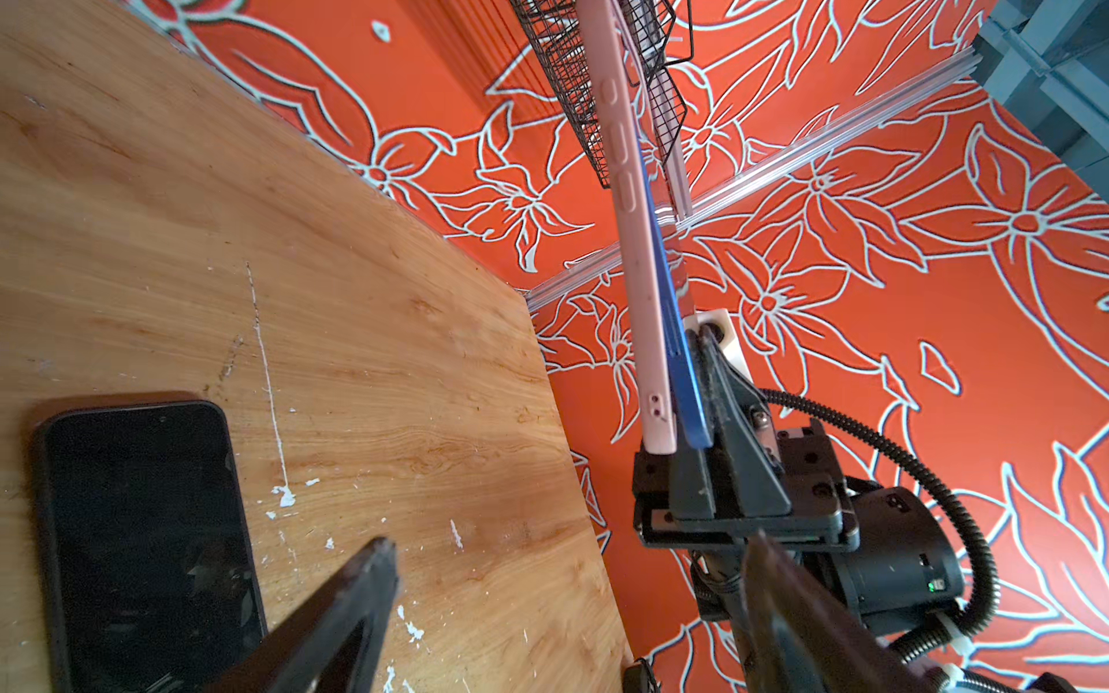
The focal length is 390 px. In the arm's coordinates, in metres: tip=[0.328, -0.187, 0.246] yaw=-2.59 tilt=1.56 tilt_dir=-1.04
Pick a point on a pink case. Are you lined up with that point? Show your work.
Pink case: pixel (652, 383)
Where the gripper would land if lowered straight down: below the picture
Offset right in the picture ≈ 0.004 m
Offset up in the picture ≈ 0.049 m
Picture right, in the arm's axes = (cos(yaw), sin(yaw)) = (cos(-2.59), sin(-2.59)) = (-0.852, -0.524)
Picture up, in the arm's axes = (-sin(yaw), cos(yaw)) = (0.524, -0.852)
Move = offset right × picture right + offset up × picture up = 0.004 × (-0.852, -0.524) + 0.049 × (0.524, -0.852) = (0.022, -0.044) m
Goal = tip + move = (0.328, -0.187) + (0.022, -0.044) = (0.350, -0.231) m
Distance to move = √(0.022² + (-0.044)²) = 0.049 m
Lined up (within 0.02 m)? 0.049 ≥ 0.02, so no
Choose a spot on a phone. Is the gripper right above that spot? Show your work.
Phone: pixel (156, 619)
Where the gripper would land if lowered straight down: below the picture
Offset right in the picture ≈ -0.004 m
Offset up in the picture ≈ 0.043 m
Picture right, in the arm's axes = (cos(yaw), sin(yaw)) = (cos(-2.59), sin(-2.59)) = (-0.852, -0.524)
Picture up, in the arm's axes = (-sin(yaw), cos(yaw)) = (0.524, -0.852)
Move = offset right × picture right + offset up × picture up = -0.004 × (-0.852, -0.524) + 0.043 × (0.524, -0.852) = (0.026, -0.035) m
Goal = tip + move = (0.328, -0.187) + (0.026, -0.035) = (0.354, -0.222) m
Distance to move = √(0.026² + (-0.035)²) = 0.044 m
Lined up (within 0.02 m)? 0.044 ≥ 0.02, so no
